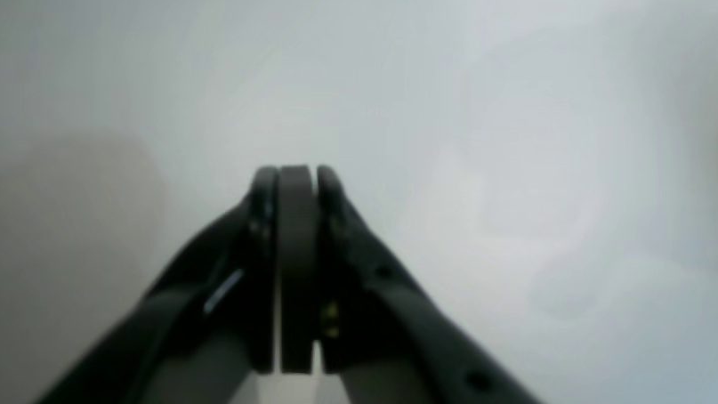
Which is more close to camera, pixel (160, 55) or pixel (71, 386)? Pixel (71, 386)
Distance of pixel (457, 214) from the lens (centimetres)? 17.7 centimeters
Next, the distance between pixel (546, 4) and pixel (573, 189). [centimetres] 7.4 centimeters
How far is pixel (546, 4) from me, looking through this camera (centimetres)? 19.9 centimeters
